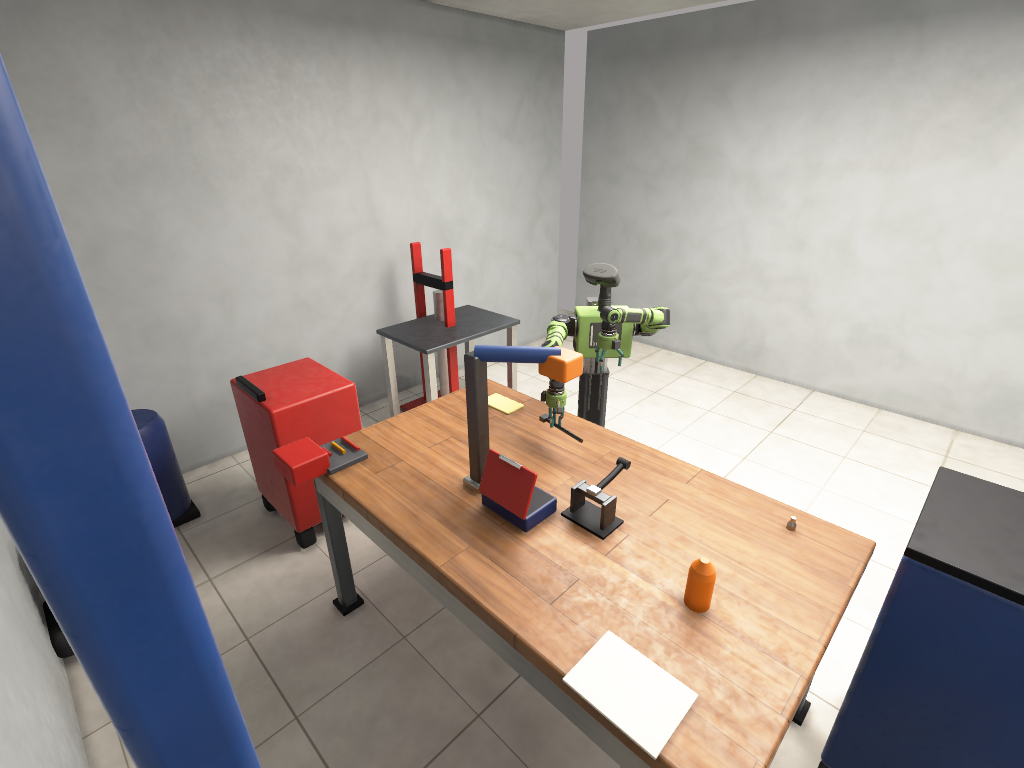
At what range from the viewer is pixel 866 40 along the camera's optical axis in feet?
11.807

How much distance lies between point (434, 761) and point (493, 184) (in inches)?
167.41

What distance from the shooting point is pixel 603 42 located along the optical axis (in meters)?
4.938

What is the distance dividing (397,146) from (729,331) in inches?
133.67

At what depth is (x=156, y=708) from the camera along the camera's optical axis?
80.5 cm

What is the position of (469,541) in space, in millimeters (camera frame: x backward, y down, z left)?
(-1659, 508, 137)

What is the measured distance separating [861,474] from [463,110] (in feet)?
13.194

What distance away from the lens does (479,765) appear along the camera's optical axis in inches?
72.30

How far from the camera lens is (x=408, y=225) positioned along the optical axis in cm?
417.2

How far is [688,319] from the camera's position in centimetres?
520.2

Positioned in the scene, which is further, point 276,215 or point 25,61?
point 276,215

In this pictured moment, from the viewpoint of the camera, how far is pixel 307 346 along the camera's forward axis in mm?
3858

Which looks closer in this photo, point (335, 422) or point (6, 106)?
point (6, 106)

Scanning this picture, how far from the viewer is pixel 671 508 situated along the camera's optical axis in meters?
1.799

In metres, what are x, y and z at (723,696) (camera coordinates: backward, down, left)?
(-1.188, 0.723, -0.489)

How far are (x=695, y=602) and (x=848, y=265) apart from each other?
3.792 metres

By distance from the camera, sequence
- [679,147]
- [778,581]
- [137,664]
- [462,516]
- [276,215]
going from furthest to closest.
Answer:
[679,147] > [276,215] > [462,516] > [778,581] > [137,664]

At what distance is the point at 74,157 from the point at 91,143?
111mm

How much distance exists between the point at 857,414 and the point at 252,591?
4.462 meters

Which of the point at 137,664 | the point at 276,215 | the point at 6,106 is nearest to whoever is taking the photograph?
the point at 6,106

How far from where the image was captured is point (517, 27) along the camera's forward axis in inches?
171.72

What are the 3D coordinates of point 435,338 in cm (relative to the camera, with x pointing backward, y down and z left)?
(-359.7, -31.9, 53.6)
